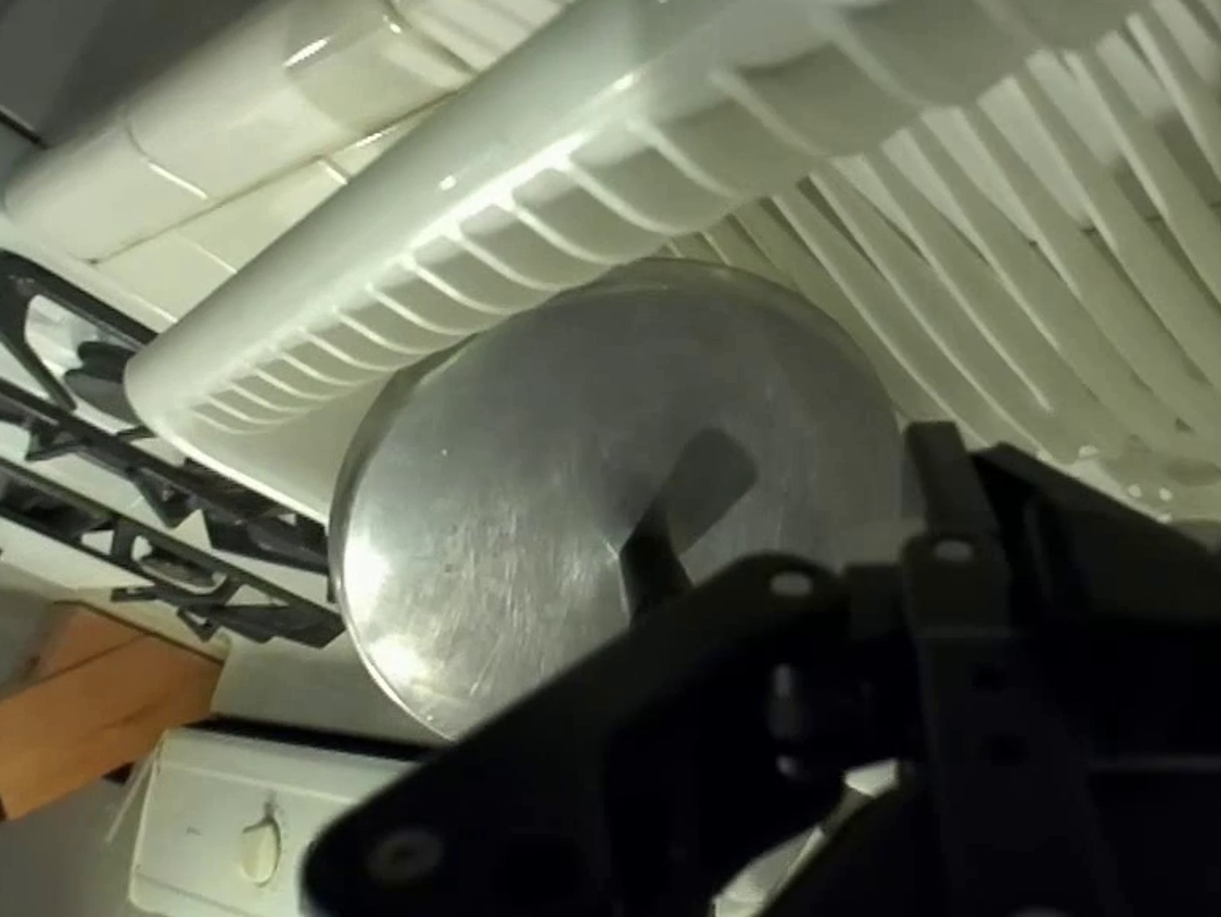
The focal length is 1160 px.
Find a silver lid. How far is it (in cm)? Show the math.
Pixel: (486, 503)
Endpoints: (334, 588), (869, 366)
Size in pixels = √((869 − 334)² + (588 − 366)²) = 579 px
Actual size ≈ 15.0 cm
Depth = focal length × actual size ÷ size in pixels = 1160 × 15.0 ÷ 579 = 30.1 cm
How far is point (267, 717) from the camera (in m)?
1.16
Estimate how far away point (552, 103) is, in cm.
14.4
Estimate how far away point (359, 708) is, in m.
1.07
